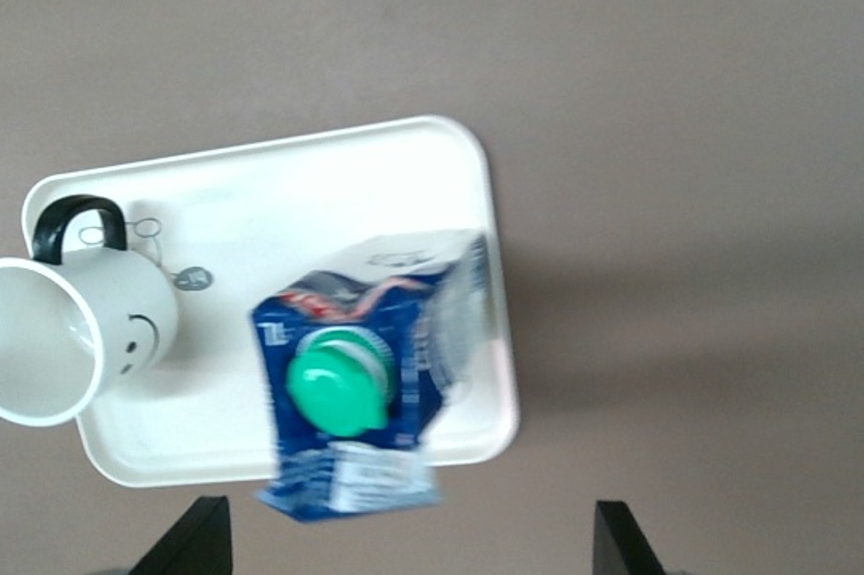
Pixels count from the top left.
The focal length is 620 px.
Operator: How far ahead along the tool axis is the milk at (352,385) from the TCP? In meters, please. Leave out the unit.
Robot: 0.030
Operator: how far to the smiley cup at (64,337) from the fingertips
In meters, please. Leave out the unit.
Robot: 0.344
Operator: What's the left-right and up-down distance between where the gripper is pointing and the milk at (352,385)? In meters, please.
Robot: 0.022 left and 0.028 up
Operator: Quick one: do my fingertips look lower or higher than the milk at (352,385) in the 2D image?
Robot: lower
